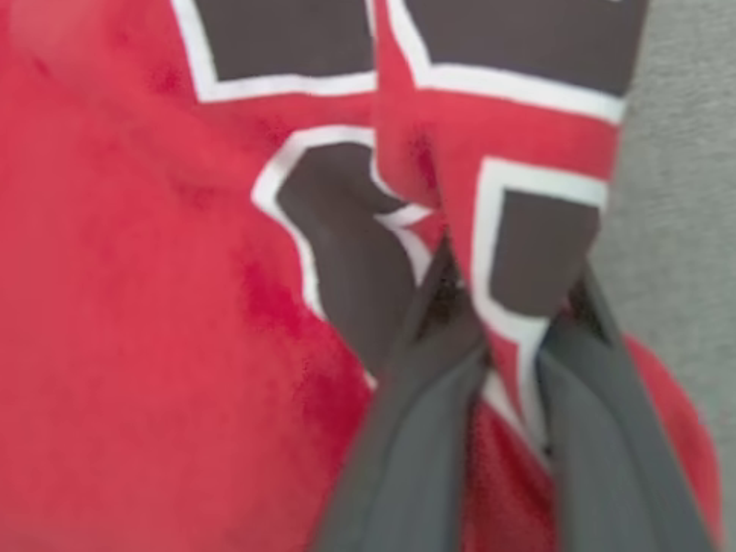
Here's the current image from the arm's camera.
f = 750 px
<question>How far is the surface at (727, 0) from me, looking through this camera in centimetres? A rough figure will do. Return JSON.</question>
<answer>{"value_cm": 17}</answer>
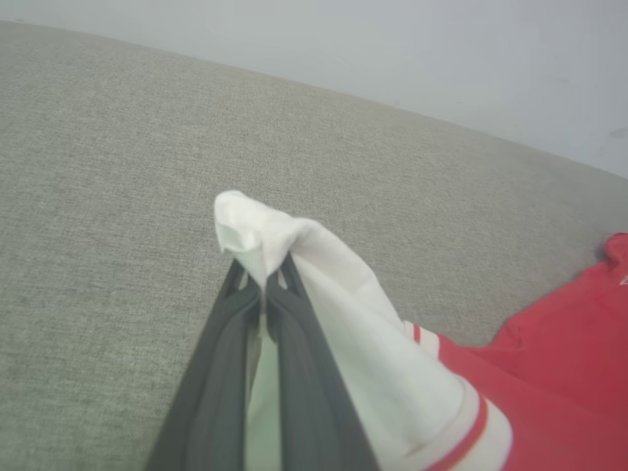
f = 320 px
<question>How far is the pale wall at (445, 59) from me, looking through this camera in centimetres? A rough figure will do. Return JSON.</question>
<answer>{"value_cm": 55}</answer>
